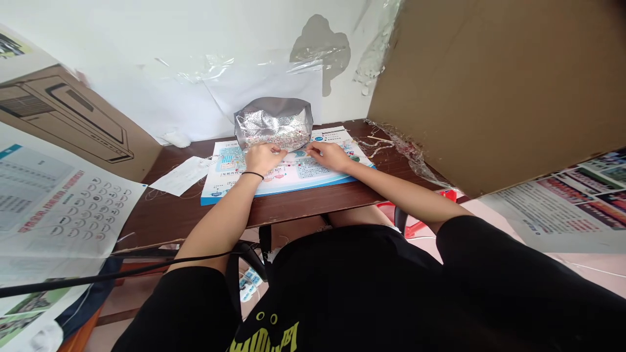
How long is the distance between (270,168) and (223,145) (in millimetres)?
232

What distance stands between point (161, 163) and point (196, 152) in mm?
100

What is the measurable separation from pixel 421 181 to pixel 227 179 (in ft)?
1.53

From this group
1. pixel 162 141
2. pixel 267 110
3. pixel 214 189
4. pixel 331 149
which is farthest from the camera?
pixel 162 141

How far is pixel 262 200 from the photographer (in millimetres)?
349

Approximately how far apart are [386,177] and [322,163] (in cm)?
13.9

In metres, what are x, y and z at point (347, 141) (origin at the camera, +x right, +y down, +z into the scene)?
(0.110, -0.141, 0.467)

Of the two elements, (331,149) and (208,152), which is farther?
(208,152)

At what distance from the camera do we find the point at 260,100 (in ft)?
1.22

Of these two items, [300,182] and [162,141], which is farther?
[162,141]

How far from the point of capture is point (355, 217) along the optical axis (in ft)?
1.57

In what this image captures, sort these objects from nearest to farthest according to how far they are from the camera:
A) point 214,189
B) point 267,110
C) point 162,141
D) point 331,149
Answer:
point 331,149, point 214,189, point 267,110, point 162,141

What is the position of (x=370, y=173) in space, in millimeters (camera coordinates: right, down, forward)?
(123, -10, 326)

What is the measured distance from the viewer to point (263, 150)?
0.36m

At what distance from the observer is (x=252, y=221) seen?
1.033 feet

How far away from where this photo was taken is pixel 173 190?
1.239 ft

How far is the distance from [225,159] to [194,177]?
9.6 centimetres

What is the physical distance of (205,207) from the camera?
343 mm

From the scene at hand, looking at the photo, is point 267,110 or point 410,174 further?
point 267,110

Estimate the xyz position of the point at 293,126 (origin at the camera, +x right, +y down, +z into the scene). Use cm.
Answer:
(-5.3, -20.6, 47.5)

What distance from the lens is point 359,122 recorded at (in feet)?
1.79

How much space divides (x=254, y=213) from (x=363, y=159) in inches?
12.55

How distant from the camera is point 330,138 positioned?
48.9cm
